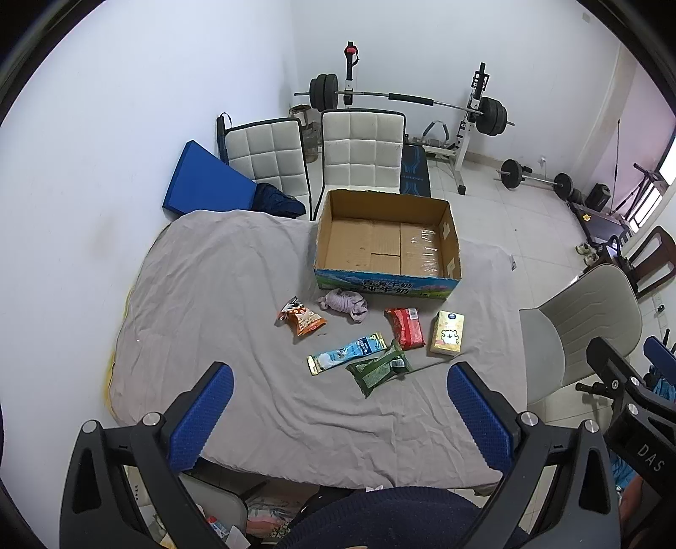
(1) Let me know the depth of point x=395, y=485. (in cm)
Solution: roughly 36.9 centimeters
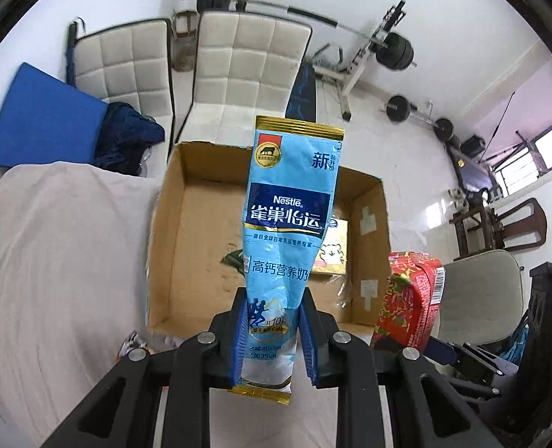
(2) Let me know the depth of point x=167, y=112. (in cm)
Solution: roughly 69.7 centimeters
